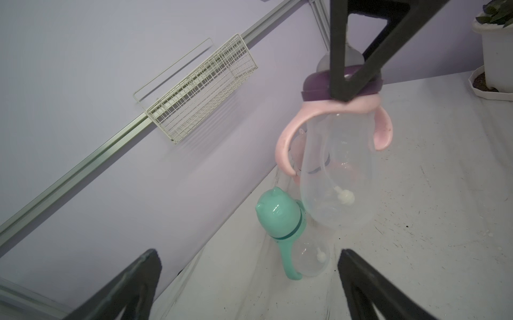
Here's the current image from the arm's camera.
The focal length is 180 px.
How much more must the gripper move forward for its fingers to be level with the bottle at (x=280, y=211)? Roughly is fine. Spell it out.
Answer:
fifteen centimetres
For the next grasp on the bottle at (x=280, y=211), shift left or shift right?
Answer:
right
